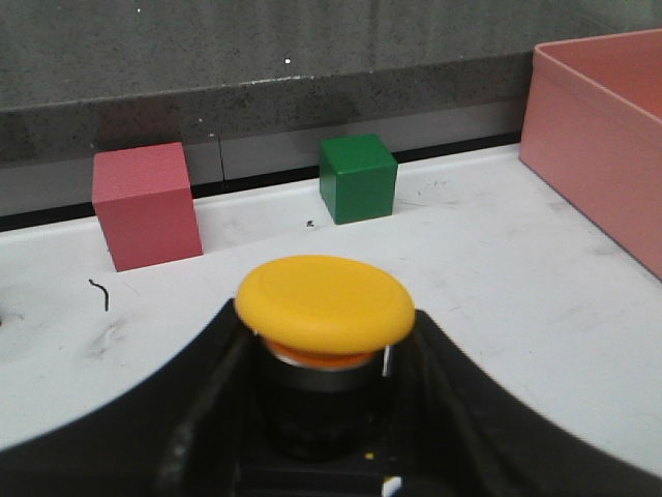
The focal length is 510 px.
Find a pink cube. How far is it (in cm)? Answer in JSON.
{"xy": [141, 191], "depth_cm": 32.7}
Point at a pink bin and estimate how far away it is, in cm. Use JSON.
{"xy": [592, 137], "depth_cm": 37.9}
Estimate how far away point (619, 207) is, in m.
0.372
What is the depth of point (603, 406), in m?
0.281
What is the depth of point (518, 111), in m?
0.481
